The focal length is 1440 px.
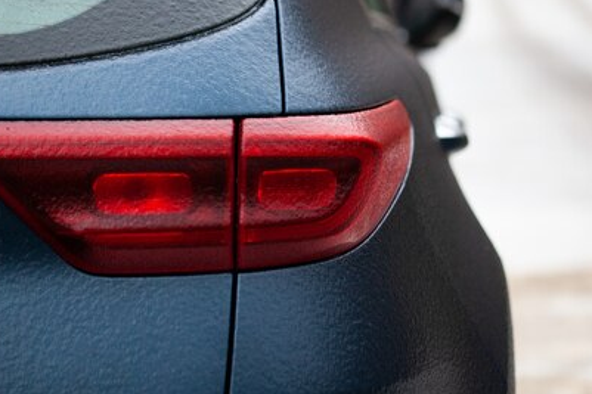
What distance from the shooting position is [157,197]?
161 centimetres

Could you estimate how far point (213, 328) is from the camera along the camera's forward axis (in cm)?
159

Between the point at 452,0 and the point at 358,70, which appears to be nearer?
the point at 358,70

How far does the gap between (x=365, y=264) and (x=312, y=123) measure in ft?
0.57

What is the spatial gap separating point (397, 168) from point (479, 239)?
0.32m

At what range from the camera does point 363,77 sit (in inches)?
70.7

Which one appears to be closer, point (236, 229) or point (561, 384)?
point (236, 229)

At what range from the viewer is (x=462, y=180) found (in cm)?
892

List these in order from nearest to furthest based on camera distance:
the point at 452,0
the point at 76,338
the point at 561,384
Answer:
the point at 76,338 < the point at 452,0 < the point at 561,384

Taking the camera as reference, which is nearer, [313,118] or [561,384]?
[313,118]

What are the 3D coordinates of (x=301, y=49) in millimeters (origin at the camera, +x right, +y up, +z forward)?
(7, 174, 1693)

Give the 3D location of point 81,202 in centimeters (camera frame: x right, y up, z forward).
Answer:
(-24, -1, 160)

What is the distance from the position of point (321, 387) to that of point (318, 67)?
0.38 meters

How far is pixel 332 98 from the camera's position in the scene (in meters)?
1.69

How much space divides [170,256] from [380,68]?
465 mm

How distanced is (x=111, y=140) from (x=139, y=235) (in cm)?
11

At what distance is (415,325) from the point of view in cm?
171

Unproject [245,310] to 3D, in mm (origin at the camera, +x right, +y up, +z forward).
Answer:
(-56, -126, 1597)

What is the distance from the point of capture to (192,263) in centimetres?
160

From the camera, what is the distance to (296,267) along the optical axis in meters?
1.63

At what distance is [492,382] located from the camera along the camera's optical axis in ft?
6.11

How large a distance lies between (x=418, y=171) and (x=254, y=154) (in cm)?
31

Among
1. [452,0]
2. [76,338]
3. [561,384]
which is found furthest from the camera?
[561,384]
